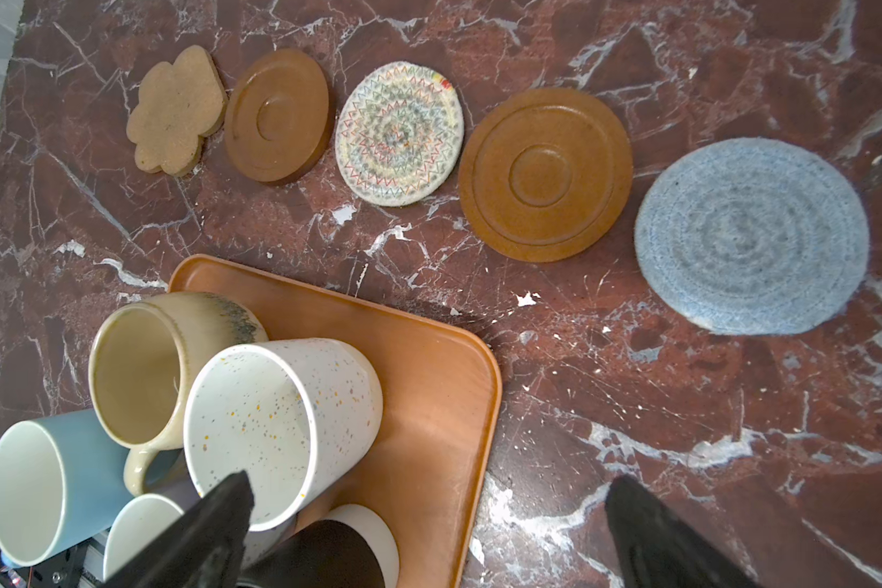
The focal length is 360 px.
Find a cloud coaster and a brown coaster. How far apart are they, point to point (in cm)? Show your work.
Cloud coaster: pixel (176, 111), depth: about 35.7 cm
Brown coaster: pixel (277, 116), depth: about 31.7 cm
Difference in the image plane: about 11.7 cm
Depth difference = 35.7 - 31.7 = 4.0 cm
Straight-line distance = sqrt(difference in the image plane^2 + depth difference^2) = sqrt(11.7^2 + 4.0^2) = 12.4 cm
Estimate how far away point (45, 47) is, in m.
0.449
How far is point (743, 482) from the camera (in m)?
0.202
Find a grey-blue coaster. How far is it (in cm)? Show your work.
Pixel: (752, 235)
Edge pixels: (752, 137), (752, 335)
Apparent span = 335 - 137 = 198 px
Actual span: about 10.5 cm
Depth = focal length * actual span / apparent span = 360 * 10.5 / 198 = 19.1 cm
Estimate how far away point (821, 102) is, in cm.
20.3
